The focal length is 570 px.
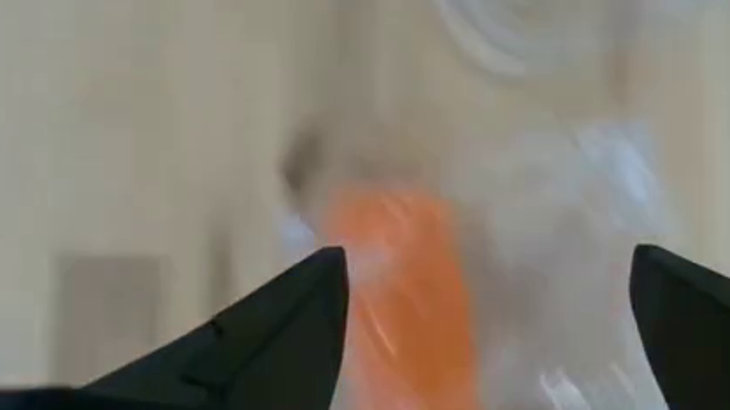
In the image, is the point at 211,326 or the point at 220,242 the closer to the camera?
the point at 211,326

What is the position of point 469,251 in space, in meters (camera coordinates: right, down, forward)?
(0.041, 0.018, 0.223)

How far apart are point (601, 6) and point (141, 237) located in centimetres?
20.6

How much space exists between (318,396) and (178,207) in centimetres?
16.1

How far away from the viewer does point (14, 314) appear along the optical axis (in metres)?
0.240

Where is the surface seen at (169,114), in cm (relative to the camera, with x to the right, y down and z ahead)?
(-7.7, -3.6, 23.7)

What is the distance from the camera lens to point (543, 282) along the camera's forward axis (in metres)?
0.219

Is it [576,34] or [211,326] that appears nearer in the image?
[211,326]

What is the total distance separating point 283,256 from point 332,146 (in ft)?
0.155

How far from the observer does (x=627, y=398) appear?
21.4cm

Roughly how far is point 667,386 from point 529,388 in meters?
0.137

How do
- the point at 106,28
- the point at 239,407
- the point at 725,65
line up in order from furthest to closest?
the point at 106,28, the point at 725,65, the point at 239,407

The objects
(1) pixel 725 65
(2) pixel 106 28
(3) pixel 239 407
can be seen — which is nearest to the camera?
(3) pixel 239 407

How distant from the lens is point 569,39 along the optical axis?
221 millimetres

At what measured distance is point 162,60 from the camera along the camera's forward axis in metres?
0.239

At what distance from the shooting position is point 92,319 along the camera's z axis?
0.776 feet

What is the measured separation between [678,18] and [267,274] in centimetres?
19.5

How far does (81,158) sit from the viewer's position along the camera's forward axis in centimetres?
24.0

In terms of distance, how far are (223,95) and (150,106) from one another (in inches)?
1.16

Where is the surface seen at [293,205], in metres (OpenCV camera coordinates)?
(-0.027, 0.000, 0.230)

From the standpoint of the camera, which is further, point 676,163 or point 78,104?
point 78,104

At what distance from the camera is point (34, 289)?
24.0 cm

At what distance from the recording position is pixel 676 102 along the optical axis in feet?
0.706
